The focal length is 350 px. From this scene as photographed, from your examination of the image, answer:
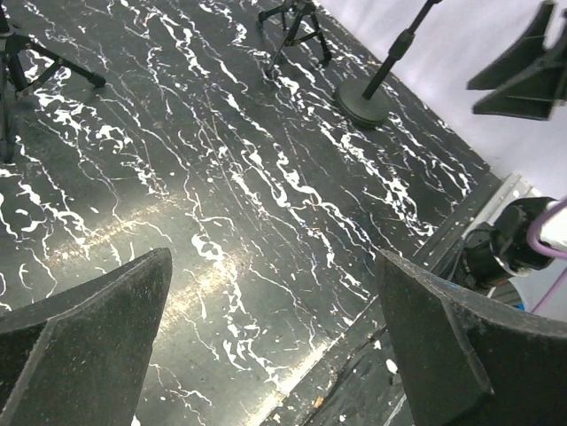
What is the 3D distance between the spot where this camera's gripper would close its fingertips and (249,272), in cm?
27.3

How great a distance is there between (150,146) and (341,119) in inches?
12.91

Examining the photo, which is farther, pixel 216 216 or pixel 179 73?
pixel 179 73

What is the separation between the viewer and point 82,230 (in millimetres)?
377

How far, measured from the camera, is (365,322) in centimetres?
43.8

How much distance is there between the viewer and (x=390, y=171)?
58.3cm

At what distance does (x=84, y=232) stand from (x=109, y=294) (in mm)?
325

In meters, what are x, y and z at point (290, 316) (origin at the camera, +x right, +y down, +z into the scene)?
(0.015, 0.117, 0.407)

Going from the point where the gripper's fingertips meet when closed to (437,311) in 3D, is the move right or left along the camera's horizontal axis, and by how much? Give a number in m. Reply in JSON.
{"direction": "right", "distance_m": 0.045}

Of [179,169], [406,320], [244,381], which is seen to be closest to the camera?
[406,320]

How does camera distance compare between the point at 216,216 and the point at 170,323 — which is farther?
the point at 216,216

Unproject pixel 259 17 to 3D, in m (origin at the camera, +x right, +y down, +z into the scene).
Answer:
(-0.035, -0.383, 0.666)

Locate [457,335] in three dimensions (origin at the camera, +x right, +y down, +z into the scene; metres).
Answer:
(0.044, 0.029, 0.083)

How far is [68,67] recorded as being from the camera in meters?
0.426

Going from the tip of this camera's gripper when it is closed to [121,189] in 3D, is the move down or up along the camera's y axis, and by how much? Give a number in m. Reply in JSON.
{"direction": "up", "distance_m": 0.050}

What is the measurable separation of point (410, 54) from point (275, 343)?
25.21 inches

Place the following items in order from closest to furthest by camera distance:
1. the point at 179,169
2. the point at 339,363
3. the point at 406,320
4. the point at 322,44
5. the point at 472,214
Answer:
the point at 406,320 < the point at 339,363 < the point at 179,169 < the point at 472,214 < the point at 322,44

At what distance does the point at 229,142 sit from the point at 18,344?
0.457 metres

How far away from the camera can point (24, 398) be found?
0.066 m

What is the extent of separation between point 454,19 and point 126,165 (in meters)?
0.625

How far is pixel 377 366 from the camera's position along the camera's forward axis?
41.6cm

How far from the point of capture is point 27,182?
38.2 centimetres

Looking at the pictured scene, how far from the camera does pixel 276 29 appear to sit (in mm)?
674

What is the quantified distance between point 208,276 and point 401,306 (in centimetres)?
30.6

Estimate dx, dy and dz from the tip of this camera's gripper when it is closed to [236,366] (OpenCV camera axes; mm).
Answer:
(-40, 140, 212)

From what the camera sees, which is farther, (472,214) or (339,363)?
(472,214)

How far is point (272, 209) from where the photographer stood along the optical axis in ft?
1.542
